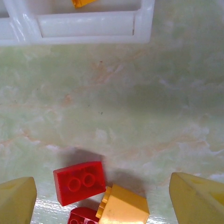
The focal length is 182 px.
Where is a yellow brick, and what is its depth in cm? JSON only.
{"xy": [123, 210], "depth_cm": 16.4}
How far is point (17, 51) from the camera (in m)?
0.224
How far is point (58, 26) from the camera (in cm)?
17.2
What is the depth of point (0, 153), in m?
0.222
